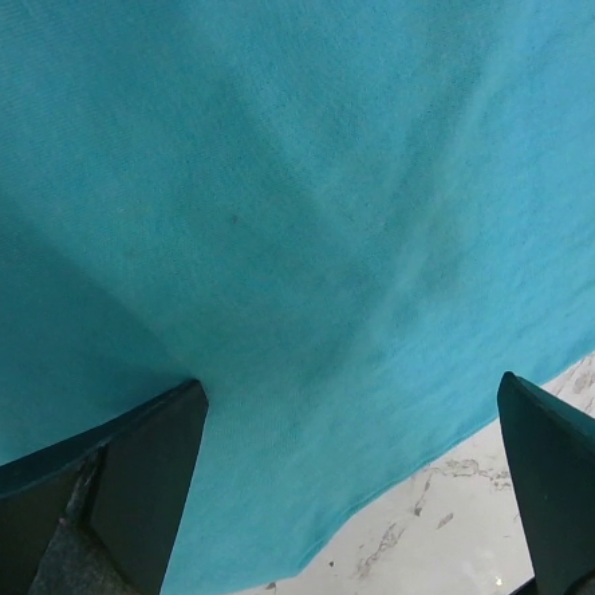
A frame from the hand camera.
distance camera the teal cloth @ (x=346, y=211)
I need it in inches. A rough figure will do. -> The camera is 5 inches from the teal cloth.
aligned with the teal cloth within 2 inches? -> Yes
